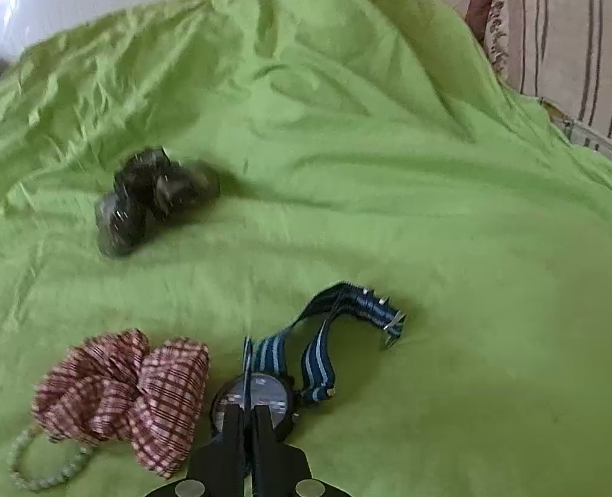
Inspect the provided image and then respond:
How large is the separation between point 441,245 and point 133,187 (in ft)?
0.718

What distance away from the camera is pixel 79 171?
1.092ft

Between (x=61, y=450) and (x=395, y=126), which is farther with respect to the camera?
(x=395, y=126)

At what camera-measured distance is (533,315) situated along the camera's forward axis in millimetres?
170

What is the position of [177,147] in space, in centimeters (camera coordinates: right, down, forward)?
(-12.2, -10.5, 34.5)

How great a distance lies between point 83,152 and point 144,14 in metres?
0.198

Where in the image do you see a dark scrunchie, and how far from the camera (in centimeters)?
[150, 199], 26.2 centimeters

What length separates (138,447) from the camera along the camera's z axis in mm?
132

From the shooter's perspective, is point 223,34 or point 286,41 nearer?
point 286,41

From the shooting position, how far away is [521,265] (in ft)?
0.635

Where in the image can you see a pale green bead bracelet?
(45,467)

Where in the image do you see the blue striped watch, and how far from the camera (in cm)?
(277,395), 14.0 cm

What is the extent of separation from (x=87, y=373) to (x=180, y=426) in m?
0.058

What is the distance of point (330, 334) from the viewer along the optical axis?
0.186 meters

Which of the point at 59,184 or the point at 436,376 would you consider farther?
the point at 59,184

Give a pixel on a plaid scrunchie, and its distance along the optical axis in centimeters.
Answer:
(126, 398), 14.4 centimeters

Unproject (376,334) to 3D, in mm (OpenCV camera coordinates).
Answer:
(37, 42, 184)

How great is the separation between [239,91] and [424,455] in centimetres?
34.2

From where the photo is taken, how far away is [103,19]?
353mm

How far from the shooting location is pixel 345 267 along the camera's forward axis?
0.220 m

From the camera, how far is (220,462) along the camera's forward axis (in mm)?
81
